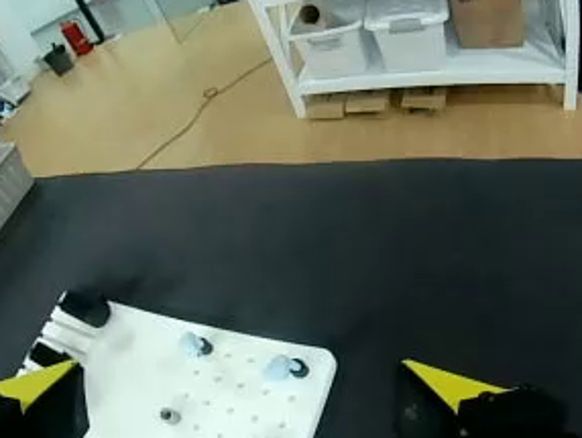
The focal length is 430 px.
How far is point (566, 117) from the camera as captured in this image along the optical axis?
133.8 cm

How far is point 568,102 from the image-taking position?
1345 mm

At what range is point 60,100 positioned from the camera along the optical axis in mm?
3155

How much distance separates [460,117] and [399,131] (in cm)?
25.0

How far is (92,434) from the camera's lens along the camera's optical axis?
0.943ft

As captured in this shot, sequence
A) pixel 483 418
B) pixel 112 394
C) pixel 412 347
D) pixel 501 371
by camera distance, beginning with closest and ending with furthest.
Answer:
pixel 483 418, pixel 501 371, pixel 412 347, pixel 112 394

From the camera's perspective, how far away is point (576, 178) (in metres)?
0.311

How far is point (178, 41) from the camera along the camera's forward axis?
3069 millimetres

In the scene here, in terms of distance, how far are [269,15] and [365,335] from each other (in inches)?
58.53

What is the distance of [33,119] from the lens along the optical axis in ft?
10.312

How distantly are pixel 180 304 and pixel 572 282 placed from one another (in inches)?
12.51

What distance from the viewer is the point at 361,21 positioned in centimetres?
144.6

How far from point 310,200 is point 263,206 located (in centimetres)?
4.7

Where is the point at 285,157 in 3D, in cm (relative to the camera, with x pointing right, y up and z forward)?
(-1.9, 24.1, 169.5)

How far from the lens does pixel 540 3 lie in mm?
1335

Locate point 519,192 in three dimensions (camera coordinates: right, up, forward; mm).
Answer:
(192, 22, 325)

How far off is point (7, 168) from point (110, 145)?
181.7cm

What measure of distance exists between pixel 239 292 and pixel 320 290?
0.070 meters

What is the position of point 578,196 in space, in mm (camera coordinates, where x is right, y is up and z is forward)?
(240, 18, 300)

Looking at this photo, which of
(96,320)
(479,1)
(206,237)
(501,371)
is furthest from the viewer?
(479,1)

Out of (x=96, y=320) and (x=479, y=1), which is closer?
(x=96, y=320)

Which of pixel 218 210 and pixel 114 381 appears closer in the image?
pixel 114 381

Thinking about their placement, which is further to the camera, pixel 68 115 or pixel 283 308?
pixel 68 115
